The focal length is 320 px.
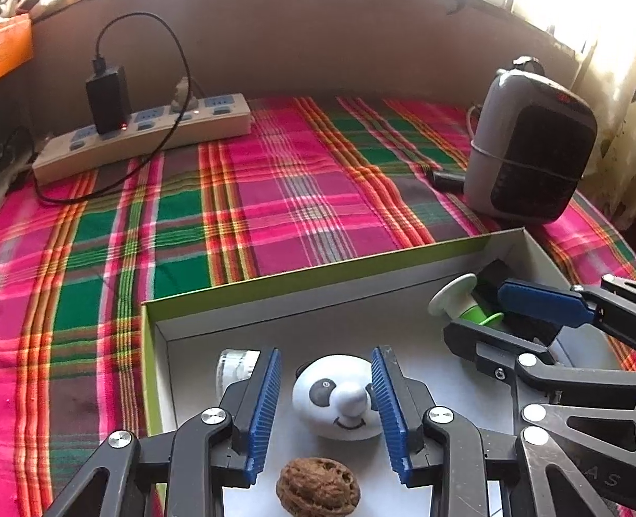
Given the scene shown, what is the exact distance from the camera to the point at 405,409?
77 millimetres

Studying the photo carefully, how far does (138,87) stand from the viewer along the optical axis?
355 millimetres

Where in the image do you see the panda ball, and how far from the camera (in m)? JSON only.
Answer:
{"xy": [334, 399], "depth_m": 0.118}

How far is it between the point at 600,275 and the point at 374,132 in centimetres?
29.6

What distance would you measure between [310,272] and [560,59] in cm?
74.8

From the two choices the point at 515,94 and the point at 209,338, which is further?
the point at 515,94

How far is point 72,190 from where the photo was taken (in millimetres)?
240

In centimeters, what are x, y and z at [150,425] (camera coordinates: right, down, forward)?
(-6.1, 5.9, 9.2)

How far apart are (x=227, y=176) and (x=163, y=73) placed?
0.834ft

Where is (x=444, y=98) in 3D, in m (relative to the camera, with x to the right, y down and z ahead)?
(0.220, -0.284, 0.483)

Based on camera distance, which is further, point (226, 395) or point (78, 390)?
point (78, 390)

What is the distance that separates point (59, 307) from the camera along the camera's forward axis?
0.155 m

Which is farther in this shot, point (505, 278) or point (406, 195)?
point (406, 195)

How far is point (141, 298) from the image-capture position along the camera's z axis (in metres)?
0.168

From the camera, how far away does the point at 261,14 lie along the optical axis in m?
0.338

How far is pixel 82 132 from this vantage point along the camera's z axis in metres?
0.272

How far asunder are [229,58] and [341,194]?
294mm

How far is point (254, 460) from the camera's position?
6.6 centimetres
